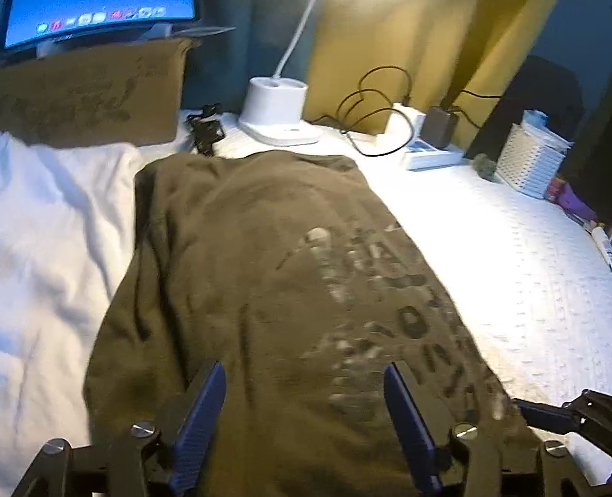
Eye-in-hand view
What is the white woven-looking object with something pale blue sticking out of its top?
A small white basket
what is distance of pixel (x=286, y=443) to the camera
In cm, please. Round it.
12 centimeters
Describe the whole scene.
A dark brownish-olive garment with worn printing lies spread out on a white textured surface, with white fabric to its left and gripper fingers at the bottom edge. Behind it are a cardboard box below a lit screen, a white lamp-like base, and a power strip with black cables. Yellow and dark blue curtains hang at the back, and a small white basket sits on the right.
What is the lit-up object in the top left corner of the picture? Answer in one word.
Screen
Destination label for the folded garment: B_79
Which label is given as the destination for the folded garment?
B_79
